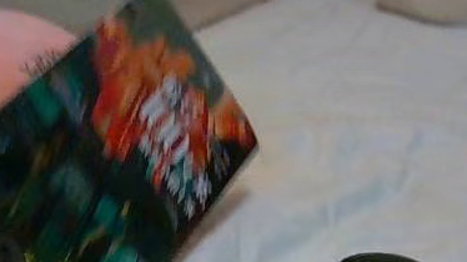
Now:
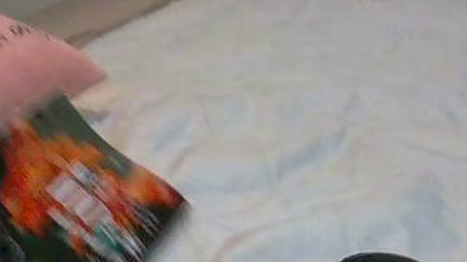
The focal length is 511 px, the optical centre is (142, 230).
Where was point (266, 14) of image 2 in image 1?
[325, 37]
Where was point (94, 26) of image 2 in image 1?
hidden
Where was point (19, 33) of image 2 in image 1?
hidden
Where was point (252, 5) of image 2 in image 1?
[310, 27]
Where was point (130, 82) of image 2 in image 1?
hidden
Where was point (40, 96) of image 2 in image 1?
hidden
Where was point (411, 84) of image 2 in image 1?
out of view
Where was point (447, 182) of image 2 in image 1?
out of view
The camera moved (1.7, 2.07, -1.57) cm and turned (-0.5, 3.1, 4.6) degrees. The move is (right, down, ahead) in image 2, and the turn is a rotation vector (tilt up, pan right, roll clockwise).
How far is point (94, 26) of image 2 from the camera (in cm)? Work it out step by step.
Match in image 1: hidden, so can't triangulate
Depth ≈ 80.9 cm
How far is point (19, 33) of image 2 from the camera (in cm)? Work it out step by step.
Match in image 1: hidden, so can't triangulate
Depth ≈ 45.3 cm
